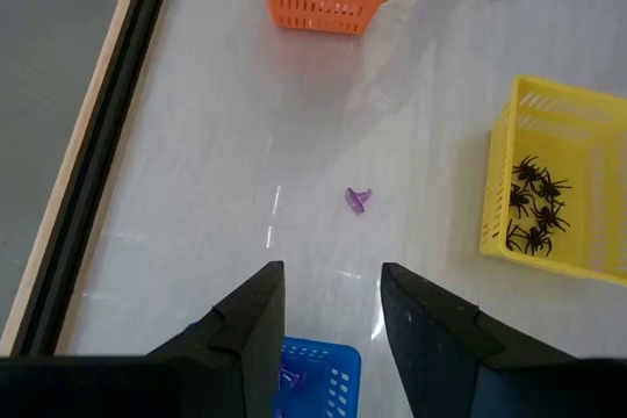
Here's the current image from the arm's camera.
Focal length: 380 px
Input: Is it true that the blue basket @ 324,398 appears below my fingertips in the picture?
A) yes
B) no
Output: A
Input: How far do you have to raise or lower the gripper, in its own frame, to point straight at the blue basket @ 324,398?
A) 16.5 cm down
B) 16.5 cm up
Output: A
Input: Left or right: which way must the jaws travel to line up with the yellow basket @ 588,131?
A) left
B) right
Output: B
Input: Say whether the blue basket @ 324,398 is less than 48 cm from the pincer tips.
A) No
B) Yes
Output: B
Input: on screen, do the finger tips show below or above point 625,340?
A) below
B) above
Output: B
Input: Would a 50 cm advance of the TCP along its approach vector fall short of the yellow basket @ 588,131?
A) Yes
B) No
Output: B
